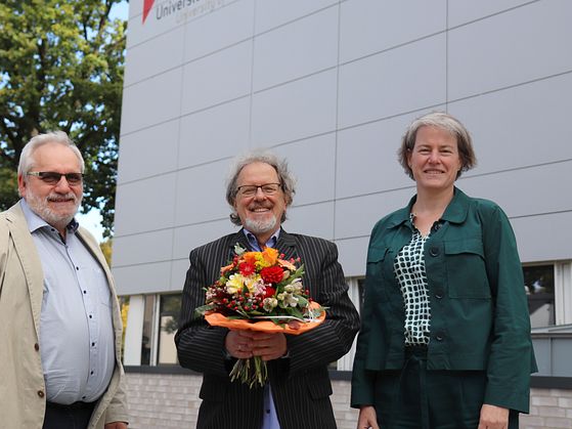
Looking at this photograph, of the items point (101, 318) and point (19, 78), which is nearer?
point (101, 318)

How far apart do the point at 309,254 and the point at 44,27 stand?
19.2 metres

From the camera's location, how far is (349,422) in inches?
454

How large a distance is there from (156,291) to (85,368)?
12438 millimetres

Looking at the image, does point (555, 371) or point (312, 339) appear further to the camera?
point (555, 371)

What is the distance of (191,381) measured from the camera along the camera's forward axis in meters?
14.7

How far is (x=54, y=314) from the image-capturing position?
3.73 m

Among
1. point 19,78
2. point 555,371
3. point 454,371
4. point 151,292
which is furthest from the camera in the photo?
point 19,78

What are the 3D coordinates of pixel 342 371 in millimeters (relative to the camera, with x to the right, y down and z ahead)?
(839, 2338, 11957)

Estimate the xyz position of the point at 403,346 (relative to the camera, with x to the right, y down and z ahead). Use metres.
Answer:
(0.53, 0.60, 3.64)

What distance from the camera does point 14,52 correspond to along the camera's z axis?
2074 cm

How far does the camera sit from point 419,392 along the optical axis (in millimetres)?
3553

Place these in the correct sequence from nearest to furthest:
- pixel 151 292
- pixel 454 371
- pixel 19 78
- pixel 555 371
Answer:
pixel 454 371 < pixel 555 371 < pixel 151 292 < pixel 19 78

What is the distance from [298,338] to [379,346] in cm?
41

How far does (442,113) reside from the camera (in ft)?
12.9

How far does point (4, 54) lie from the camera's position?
68.4 feet

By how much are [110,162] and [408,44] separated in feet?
45.1

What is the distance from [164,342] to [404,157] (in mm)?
12971

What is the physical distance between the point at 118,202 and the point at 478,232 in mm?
14477

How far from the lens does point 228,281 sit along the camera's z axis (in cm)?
343

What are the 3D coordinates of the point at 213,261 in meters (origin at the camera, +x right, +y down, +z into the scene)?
(-0.37, 0.24, 4.03)

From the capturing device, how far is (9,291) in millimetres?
3596
